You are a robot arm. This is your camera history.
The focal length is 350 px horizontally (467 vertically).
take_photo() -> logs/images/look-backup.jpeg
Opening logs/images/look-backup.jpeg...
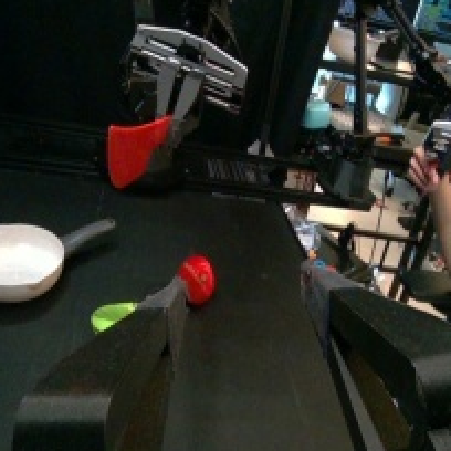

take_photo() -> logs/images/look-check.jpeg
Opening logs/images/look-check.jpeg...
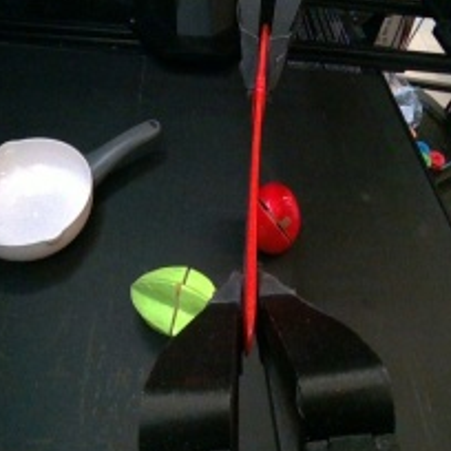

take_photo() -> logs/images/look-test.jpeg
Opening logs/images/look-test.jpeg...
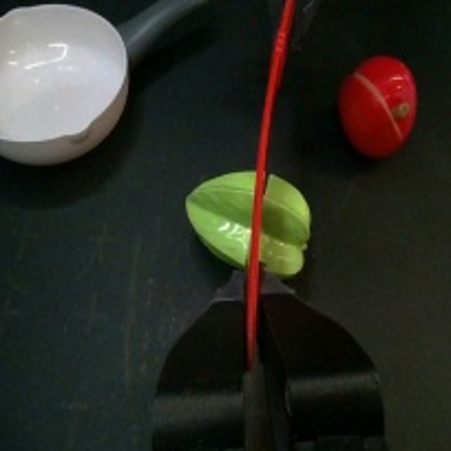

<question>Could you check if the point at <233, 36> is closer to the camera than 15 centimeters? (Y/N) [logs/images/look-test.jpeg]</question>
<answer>N</answer>
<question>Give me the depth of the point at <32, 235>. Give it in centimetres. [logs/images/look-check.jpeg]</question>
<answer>About 34.3 centimeters</answer>
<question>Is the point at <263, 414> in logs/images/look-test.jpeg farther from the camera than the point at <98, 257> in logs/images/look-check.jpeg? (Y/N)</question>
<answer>N</answer>
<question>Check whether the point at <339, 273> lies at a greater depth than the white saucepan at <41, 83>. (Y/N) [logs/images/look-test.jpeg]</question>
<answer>N</answer>
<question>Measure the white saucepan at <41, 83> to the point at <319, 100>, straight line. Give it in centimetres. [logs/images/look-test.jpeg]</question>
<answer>About 22.3 centimeters</answer>
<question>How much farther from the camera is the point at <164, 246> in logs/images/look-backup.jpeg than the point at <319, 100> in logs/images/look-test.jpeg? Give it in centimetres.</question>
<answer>28.6 centimeters</answer>
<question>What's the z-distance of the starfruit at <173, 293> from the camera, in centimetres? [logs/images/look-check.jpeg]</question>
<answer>About 28.2 centimeters</answer>
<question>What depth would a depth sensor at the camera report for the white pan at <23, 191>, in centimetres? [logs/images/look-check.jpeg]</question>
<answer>About 36.6 centimeters</answer>
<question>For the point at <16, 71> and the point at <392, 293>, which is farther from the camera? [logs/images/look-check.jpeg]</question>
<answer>The point at <16, 71></answer>
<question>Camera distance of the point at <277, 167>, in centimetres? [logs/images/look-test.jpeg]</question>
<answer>About 25.5 centimeters</answer>
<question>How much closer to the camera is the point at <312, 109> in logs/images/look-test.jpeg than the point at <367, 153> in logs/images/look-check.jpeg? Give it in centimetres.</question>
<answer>17.8 centimeters</answer>
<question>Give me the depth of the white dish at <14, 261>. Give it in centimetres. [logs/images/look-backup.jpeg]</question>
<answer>About 47.3 centimeters</answer>
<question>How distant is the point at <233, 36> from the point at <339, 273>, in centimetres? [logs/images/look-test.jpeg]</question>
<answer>About 19.1 centimeters</answer>
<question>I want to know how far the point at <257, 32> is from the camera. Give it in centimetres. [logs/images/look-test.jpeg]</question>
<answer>About 31.9 centimeters</answer>
